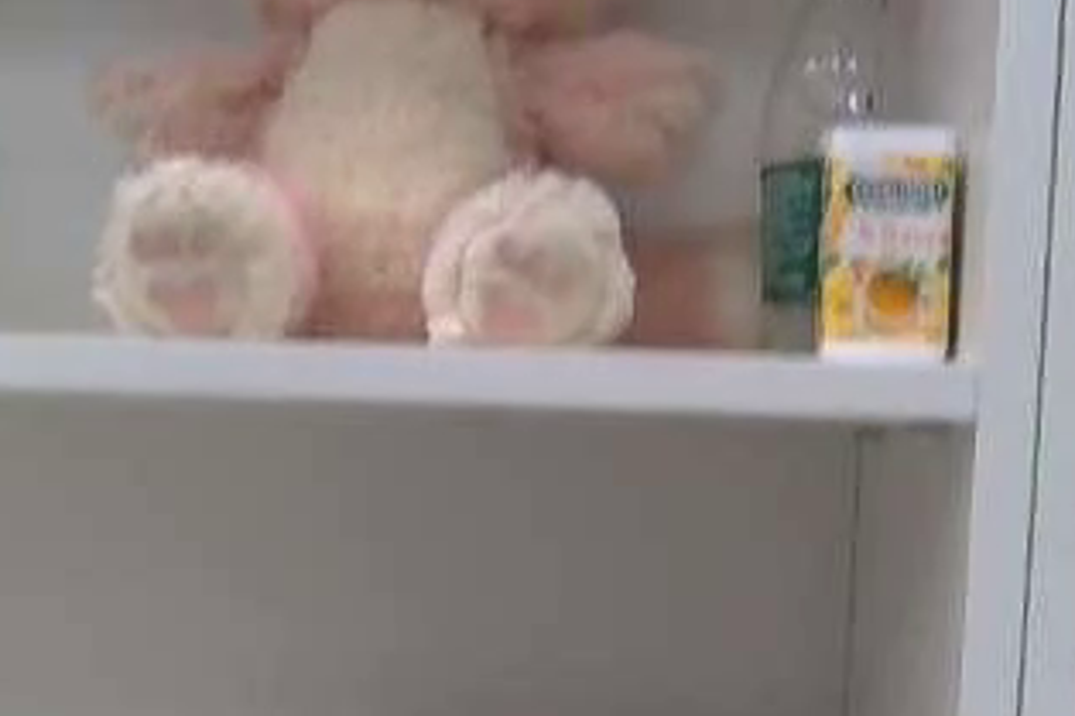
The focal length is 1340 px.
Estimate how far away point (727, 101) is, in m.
0.639
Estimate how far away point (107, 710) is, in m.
0.700
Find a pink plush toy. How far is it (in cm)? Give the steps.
Location: (378, 173)
Edges: (196, 54), (702, 68)
Size in the image = √((702 − 196)² + (68 − 54)²) = 506 px
Physical size ≈ 20.8 cm
Distance from the camera = focal length × physical size ÷ size in the image = 1340 × 20.8 ÷ 506 = 55.1 cm
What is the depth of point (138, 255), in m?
0.454
